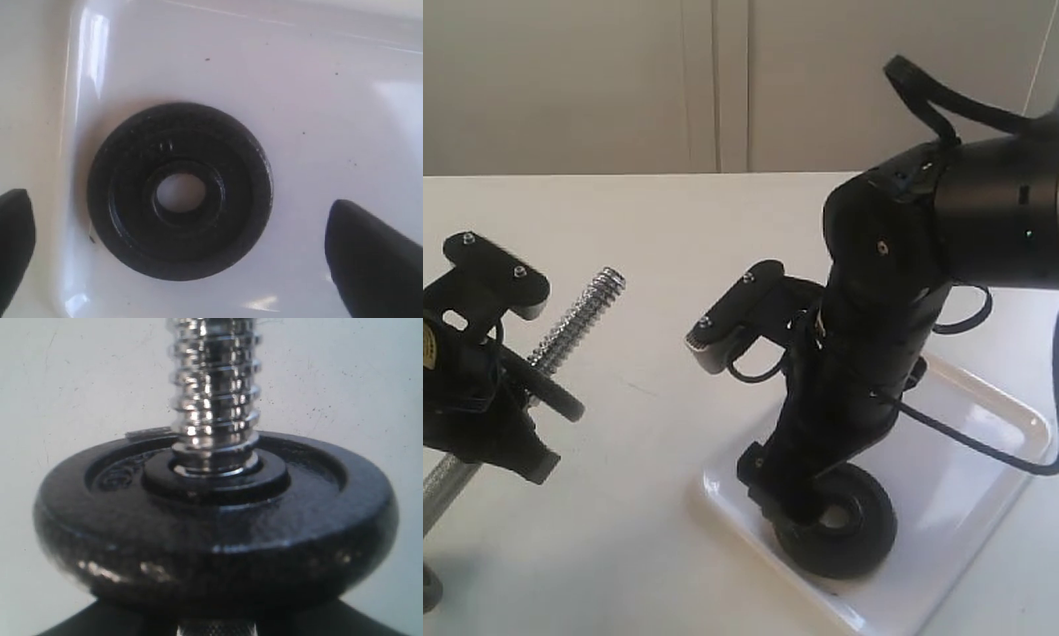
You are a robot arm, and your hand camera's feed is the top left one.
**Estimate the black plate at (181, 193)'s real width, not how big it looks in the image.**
around 9.1 centimetres

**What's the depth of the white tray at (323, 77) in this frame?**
around 18.2 centimetres

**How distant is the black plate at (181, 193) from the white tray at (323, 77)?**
around 9.1 centimetres

